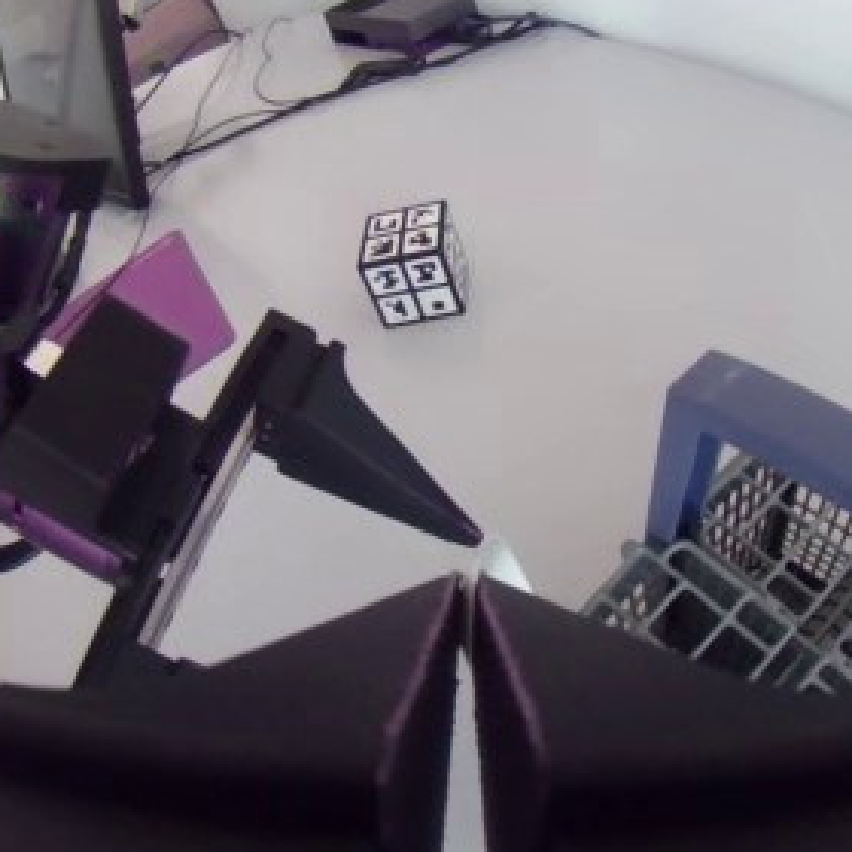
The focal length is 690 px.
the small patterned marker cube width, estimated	68 mm
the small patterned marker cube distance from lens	449 mm
